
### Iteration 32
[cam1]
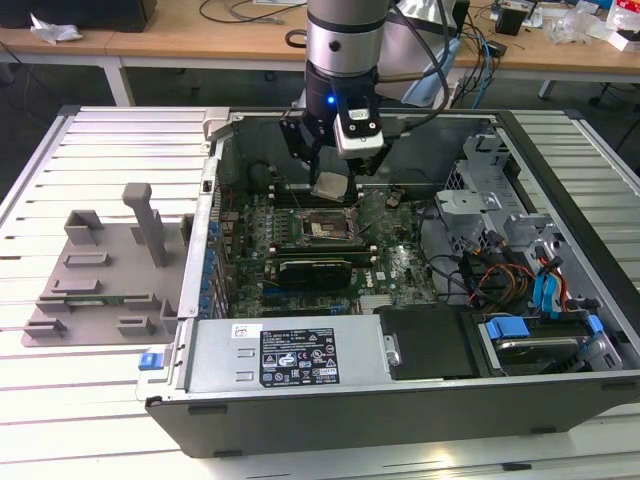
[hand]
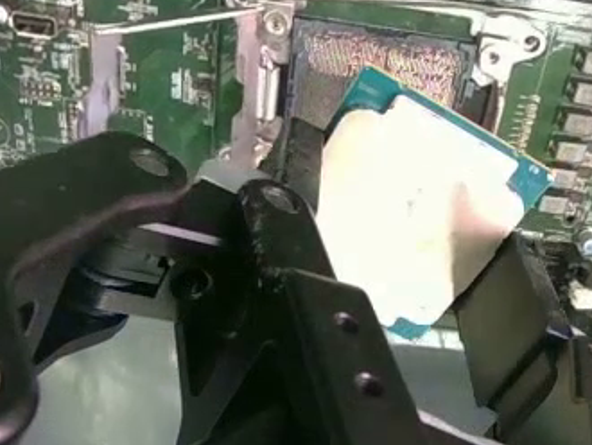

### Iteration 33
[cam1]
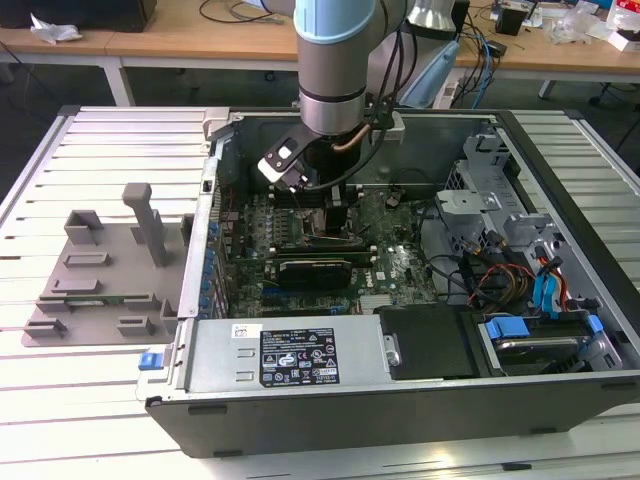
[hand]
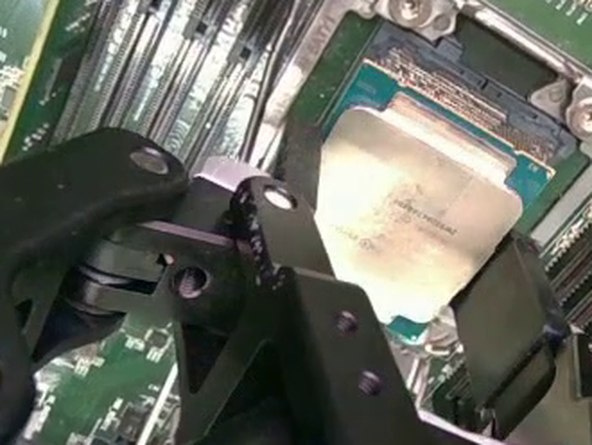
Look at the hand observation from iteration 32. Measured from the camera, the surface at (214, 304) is 0.112 m away.
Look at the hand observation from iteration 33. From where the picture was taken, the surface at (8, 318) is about 0.070 m away.
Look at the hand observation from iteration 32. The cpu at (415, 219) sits 0.142 m from the camera.
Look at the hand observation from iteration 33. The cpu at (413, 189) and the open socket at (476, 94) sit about 0.029 m from each other.
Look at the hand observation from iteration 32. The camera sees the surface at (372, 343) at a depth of 0.084 m.
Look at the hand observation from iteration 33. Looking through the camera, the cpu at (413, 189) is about 0.142 m away.
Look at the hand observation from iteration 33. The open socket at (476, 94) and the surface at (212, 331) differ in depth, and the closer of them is the surface at (212, 331).
